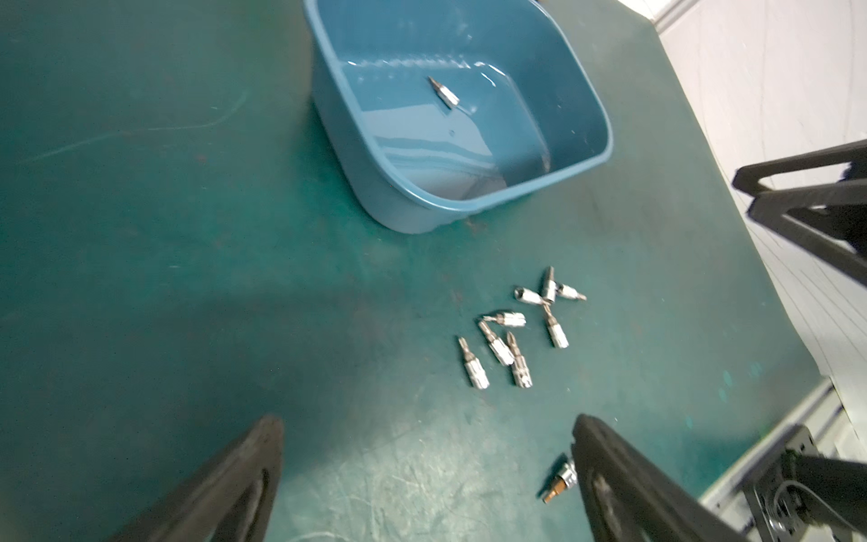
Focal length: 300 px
What move in the gripper's own frame would carry the fingertips to the blue storage box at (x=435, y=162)? Answer in centimetres.
Answer: 0.5 cm right; 4.7 cm up; 18.3 cm forward.
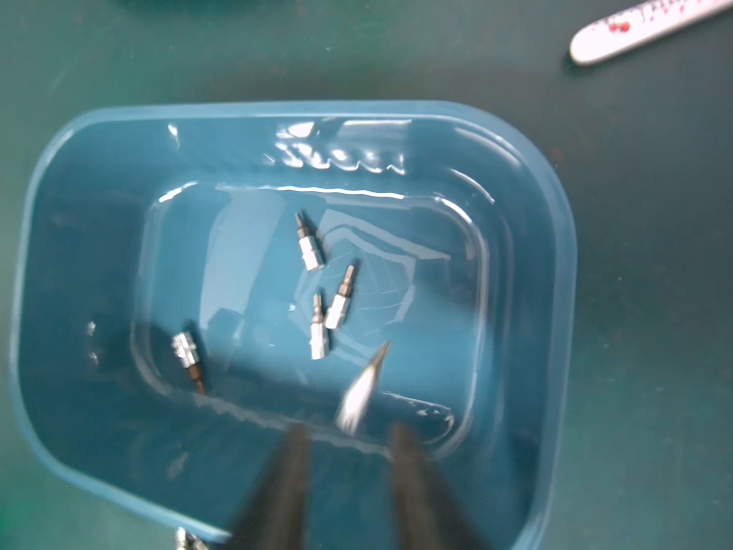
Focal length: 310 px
What move in the gripper's own frame would carry the fingertips to the blue storage box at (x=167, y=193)? Answer in centimetres.
Answer: 12.3 cm left; 3.8 cm up; 14.6 cm forward.
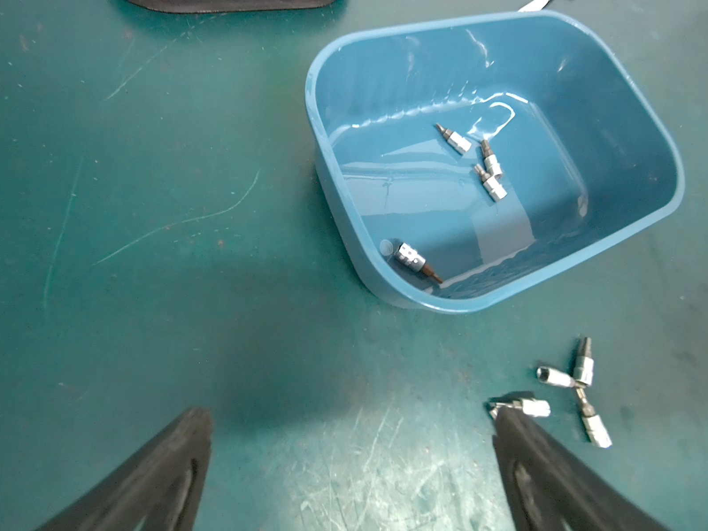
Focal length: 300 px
What move in the gripper's own frame would carry the fingertips to the blue storage box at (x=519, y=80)? Answer in centimetres.
Answer: 14.5 cm right; 10.2 cm up; 23.5 cm forward.
